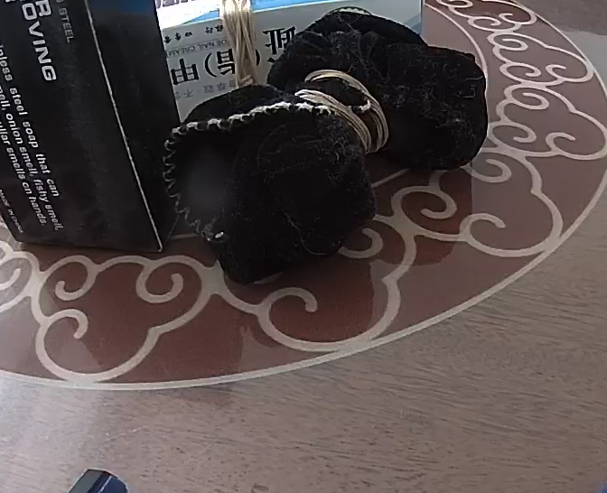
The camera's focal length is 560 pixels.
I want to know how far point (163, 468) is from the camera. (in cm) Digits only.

11.6

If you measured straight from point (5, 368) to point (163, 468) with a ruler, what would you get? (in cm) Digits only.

5.9

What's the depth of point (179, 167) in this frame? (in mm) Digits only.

144

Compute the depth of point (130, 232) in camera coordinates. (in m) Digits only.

0.154

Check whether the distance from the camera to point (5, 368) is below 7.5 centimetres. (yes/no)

No.

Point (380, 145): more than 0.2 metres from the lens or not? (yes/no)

No.

